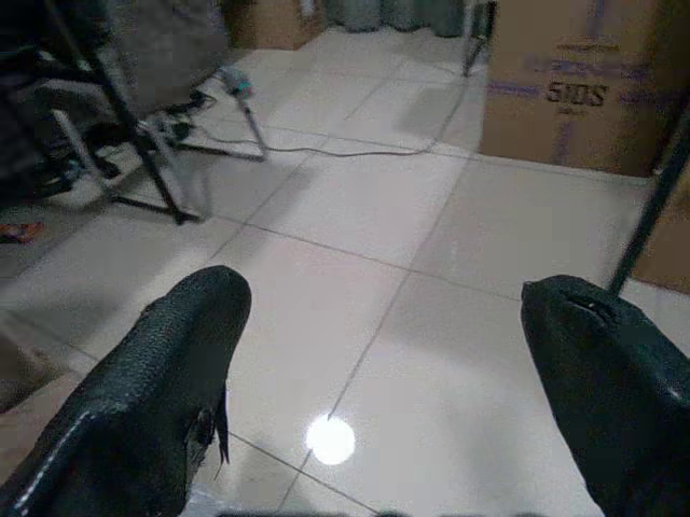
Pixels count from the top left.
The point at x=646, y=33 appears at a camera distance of 1007mm.
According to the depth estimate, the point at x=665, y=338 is 70mm from the camera.
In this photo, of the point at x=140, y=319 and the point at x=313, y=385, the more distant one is the point at x=313, y=385.
